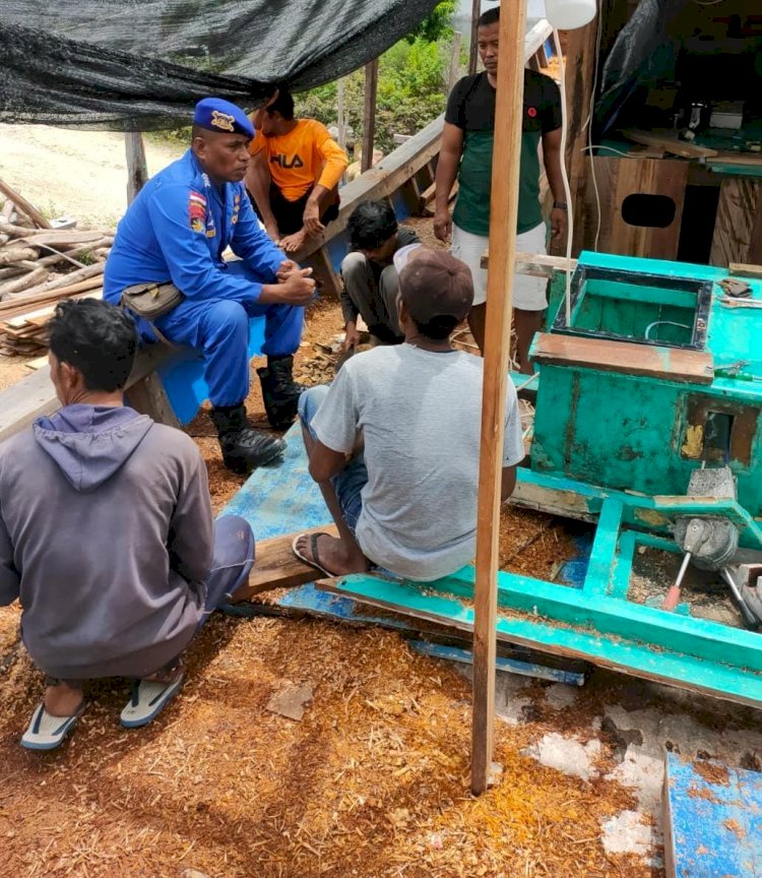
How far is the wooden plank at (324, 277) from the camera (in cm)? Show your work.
Edges: (318, 248), (338, 300)
Real size ≈ 41.3 cm
Size in pixels = √((338 − 318)² + (300 − 248)²) = 56 px
Focal length ≈ 800 px
Depth = focal length × real size / size in pixels = 800 × 41.3 / 56 = 590.0 cm
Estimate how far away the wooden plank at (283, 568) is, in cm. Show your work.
Edges: (233, 601), (334, 526)
Real size ≈ 45.5 cm
Size in pixels = √((334 − 233)² + (601 − 526)²) = 126 px
Depth = focal length × real size / size in pixels = 800 × 45.5 / 126 = 288.9 cm
